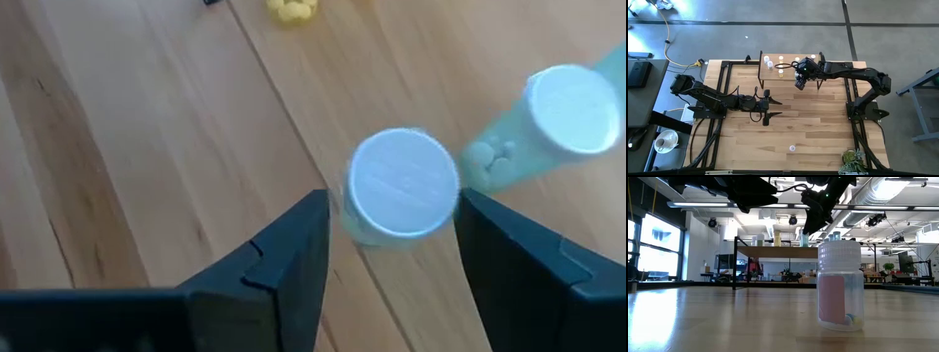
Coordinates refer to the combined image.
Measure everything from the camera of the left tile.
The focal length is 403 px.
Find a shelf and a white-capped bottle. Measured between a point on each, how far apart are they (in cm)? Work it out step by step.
Shelf: pixel (142, 135), depth ≈ 30.0 cm
White-capped bottle: pixel (399, 189), depth ≈ 9.1 cm
Gap in the image plane ≈ 17.3 cm
Depth gap = 30.0 − 9.1 = 20.9 cm
Total distance = √(gap in the image plane² + depth gap²) = √(17.3² + 20.9²) = 27.1 cm
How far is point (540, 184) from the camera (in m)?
0.172
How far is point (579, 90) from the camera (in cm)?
10.9
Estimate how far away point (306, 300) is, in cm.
7.6
